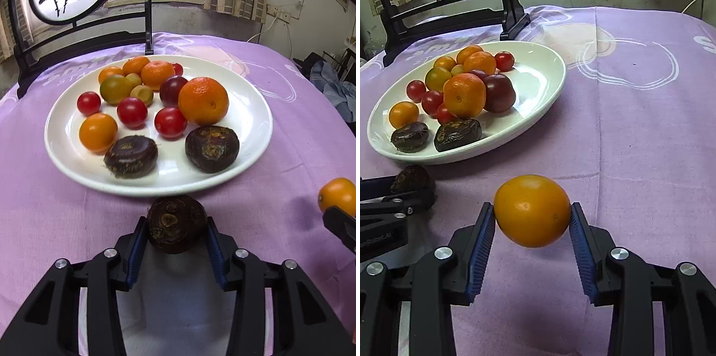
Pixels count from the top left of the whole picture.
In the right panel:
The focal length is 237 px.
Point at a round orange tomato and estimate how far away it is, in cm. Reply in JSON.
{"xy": [531, 208], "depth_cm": 10.4}
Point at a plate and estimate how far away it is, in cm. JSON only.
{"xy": [543, 72], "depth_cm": 28.9}
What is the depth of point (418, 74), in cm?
33.5
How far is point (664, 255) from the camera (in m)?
0.129
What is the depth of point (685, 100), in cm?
22.3
